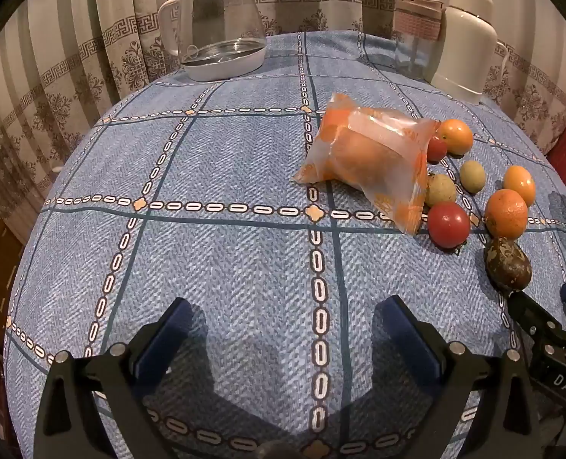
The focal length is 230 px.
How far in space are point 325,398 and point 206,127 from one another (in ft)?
0.756

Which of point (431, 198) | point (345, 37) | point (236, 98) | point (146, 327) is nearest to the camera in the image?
point (146, 327)

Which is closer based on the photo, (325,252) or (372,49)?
(325,252)

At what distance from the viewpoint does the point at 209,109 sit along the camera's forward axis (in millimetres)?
226

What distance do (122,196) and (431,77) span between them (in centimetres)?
50.8

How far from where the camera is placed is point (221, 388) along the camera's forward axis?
84 millimetres

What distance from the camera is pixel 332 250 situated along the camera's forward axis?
127mm

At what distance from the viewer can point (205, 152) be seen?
7.08 inches

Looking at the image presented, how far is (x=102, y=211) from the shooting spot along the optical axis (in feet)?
0.469

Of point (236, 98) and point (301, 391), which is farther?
point (236, 98)

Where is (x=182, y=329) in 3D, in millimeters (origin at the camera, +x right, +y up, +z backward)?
(-46, -46, -93)

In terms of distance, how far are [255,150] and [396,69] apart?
38.3 centimetres

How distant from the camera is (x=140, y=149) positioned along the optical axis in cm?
18.5

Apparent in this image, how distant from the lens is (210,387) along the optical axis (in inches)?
3.34

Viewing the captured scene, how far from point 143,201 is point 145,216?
0.015 metres

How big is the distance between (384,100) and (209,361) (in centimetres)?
30.0

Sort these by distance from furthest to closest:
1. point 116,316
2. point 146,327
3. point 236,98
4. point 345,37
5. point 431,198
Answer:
point 345,37, point 236,98, point 431,198, point 116,316, point 146,327

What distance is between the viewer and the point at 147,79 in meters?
0.410

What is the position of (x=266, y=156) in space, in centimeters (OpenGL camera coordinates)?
(-1.3, 5.7, -17.5)

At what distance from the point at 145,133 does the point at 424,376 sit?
0.284 m

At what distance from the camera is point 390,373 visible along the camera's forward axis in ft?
0.277

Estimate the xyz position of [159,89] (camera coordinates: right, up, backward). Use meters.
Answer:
(-0.194, 0.220, -0.280)

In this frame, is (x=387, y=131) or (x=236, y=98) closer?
(x=387, y=131)
